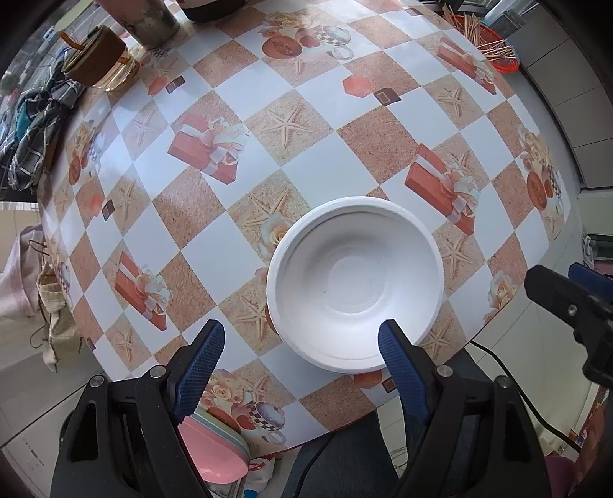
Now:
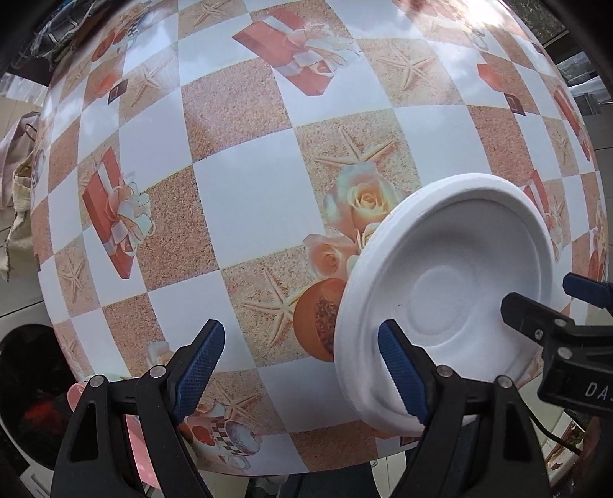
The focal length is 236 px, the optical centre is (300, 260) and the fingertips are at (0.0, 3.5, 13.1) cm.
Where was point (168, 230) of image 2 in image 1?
[180, 293]
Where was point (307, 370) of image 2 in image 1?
[287, 349]
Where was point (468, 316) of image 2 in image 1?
[385, 283]
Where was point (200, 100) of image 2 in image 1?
[168, 209]
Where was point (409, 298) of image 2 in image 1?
[328, 286]
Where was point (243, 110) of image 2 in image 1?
[195, 209]
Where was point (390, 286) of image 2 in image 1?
[310, 282]
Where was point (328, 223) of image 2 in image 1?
[265, 259]
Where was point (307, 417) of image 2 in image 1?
[303, 383]
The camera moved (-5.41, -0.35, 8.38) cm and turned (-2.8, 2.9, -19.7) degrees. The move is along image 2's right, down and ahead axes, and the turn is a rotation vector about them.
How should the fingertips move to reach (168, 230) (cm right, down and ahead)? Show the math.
In image 1: (180, 293)
Lens distortion: too large to triangulate
Depth by eye ≈ 13.0 cm
Right of the camera ≈ -8.3 cm
Down from the camera ≈ -1.9 cm
From the fingertips = (right, down, depth) - fingertips = (-8.3, -1.9, 13.0) - (0.0, 3.5, 13.1) = (-8.3, -5.4, -0.1) cm
Is that point where the fingertips would close? no
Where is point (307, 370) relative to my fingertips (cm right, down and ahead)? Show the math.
In image 1: (287, 349)
Lens distortion: small
Without the rotation = (287, 349) rotated by (2.8, -2.9, 19.7) degrees = (248, 325)
Disparity in x = 248 - 307 = -59 px
Pixels from centre = 248 - 300 = -52 px
Depth = (focal length * move right - pixels from centre * move ahead) / disparity = (236 * (-5.41) - (-52) * 8.38) / (-59) = (-1276.76 - (-435.76)) / (-59) = -841 / (-59) = 14.3 cm
Right of the camera ≈ 0.5 cm
Down from the camera ≈ 7.2 cm
From the fingertips = (right, down, depth) - fingertips = (0.5, 7.2, 14.3) - (0.0, 3.5, 13.1) = (0.5, 3.7, 1.2) cm
Is that point where the fingertips would close? no
